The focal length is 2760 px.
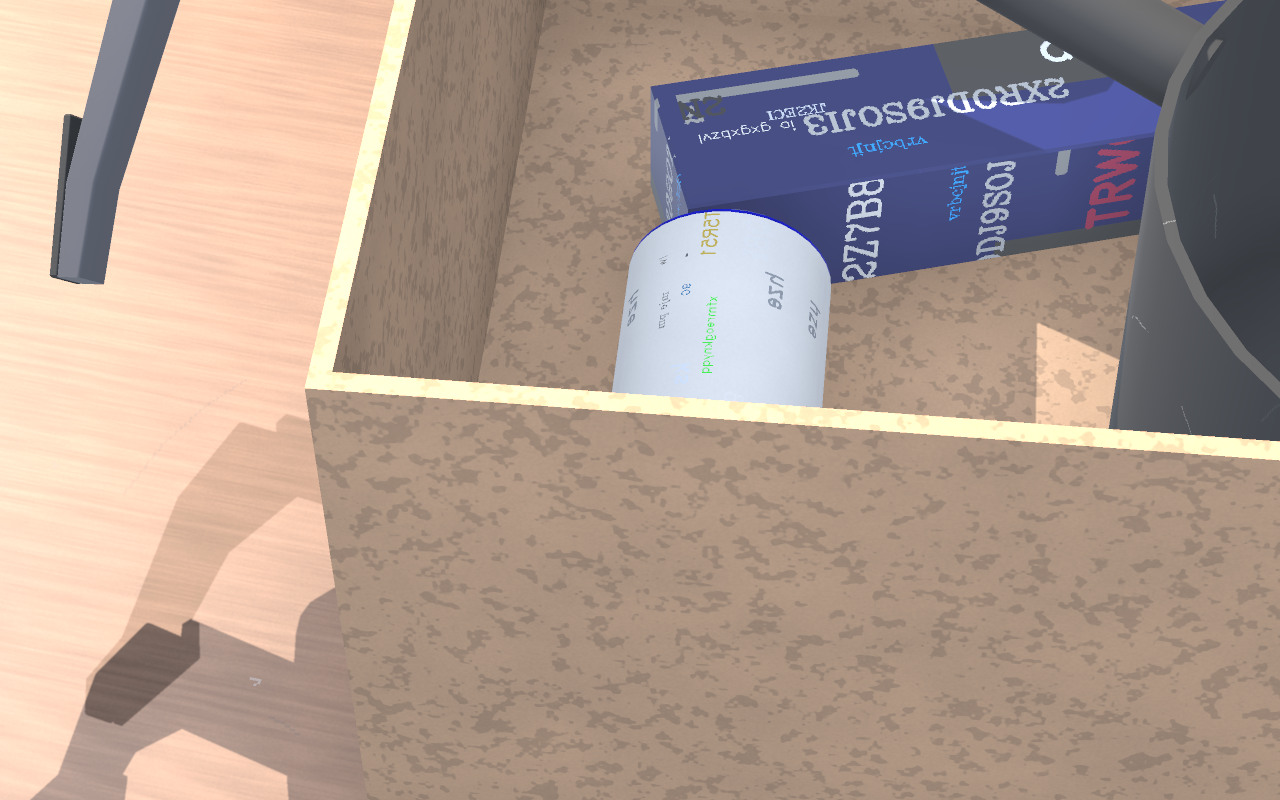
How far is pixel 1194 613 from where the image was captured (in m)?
0.543

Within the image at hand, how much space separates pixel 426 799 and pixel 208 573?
0.349 feet

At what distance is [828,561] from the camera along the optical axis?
542mm

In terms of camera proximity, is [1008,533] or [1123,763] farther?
[1123,763]

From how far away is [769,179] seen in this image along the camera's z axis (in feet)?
2.388

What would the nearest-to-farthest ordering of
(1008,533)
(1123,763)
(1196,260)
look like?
(1008,533) → (1123,763) → (1196,260)

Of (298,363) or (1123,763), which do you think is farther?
(298,363)

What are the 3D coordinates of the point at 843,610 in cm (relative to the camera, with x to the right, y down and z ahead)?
(4.1, 4.2, 55.4)

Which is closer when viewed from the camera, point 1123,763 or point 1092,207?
point 1123,763

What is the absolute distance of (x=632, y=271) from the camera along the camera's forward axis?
71.2cm

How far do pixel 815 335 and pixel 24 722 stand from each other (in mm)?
217

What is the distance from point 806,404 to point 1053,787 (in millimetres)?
126

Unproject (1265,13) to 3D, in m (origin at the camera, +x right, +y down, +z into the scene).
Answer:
(0.153, -0.094, 0.674)

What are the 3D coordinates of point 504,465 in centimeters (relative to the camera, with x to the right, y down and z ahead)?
(-2.6, 1.3, 52.9)

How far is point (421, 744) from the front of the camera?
608 millimetres

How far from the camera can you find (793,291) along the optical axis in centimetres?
69.3

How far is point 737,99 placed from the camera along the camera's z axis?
74.7 cm

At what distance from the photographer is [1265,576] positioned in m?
0.532

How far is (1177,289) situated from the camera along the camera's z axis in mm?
610

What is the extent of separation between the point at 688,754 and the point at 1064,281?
219 mm

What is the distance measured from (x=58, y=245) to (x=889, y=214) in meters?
0.236

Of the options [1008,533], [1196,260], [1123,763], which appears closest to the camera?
[1008,533]

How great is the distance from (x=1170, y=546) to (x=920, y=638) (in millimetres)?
58
